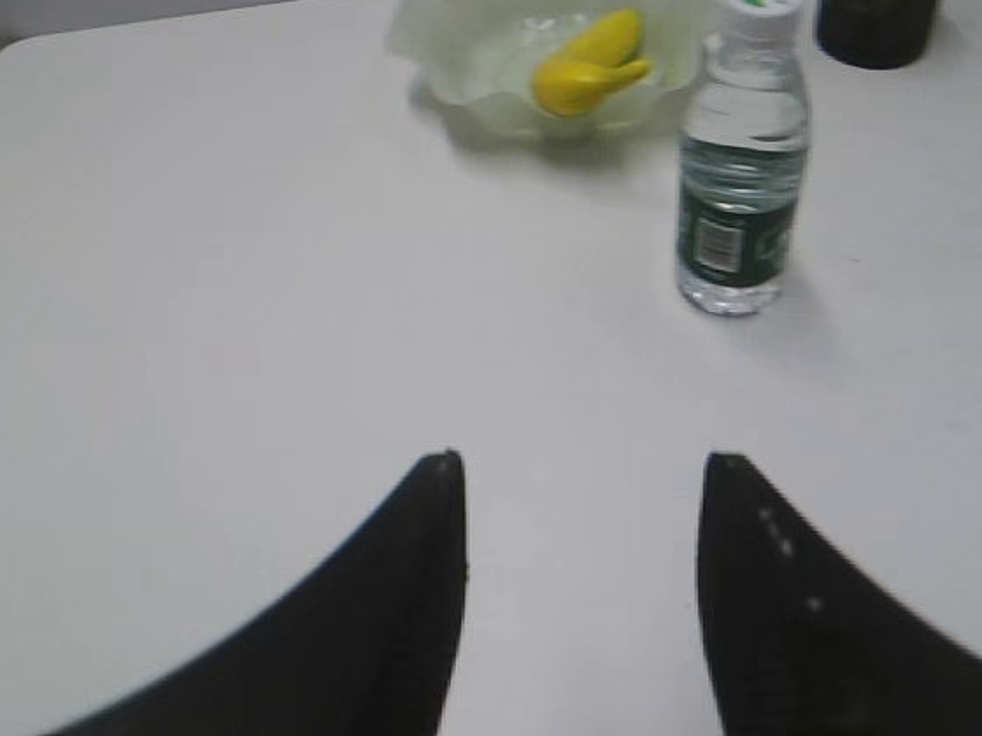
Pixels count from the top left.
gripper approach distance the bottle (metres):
0.278
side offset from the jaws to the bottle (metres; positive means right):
0.075
